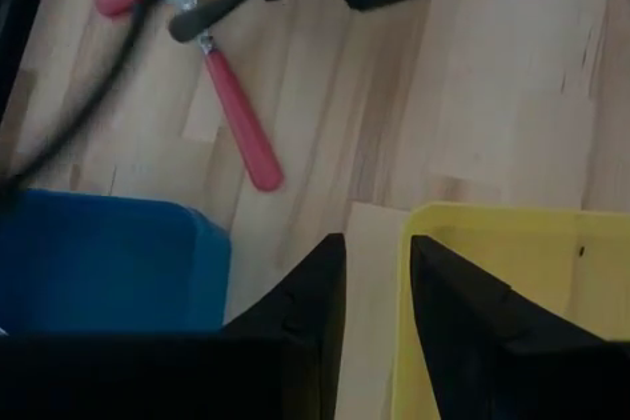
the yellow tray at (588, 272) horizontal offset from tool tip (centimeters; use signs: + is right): 12.9
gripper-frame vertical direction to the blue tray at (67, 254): down
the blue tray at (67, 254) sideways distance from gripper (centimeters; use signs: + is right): -19.4
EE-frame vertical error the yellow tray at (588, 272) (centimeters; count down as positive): 7.8
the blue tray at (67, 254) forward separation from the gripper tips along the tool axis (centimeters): 14.8
